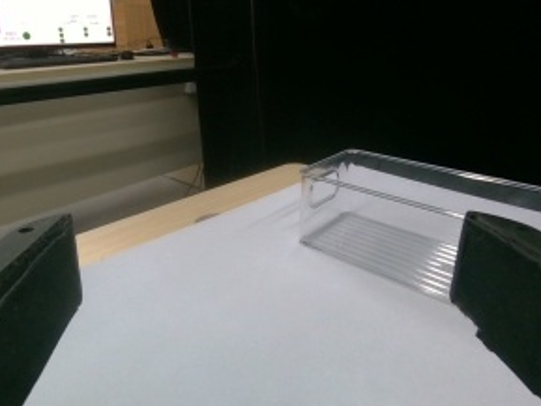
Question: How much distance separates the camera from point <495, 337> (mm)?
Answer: I'd say 89mm.

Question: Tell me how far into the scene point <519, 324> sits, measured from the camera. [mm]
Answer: Point <519, 324> sits about 82mm away.

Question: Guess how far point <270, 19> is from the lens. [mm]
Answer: Point <270, 19> sits about 1281mm away.

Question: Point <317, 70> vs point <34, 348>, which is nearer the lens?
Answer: Point <34, 348>, by the look of it.

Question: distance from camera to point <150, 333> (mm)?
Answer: Estimated at 269mm.

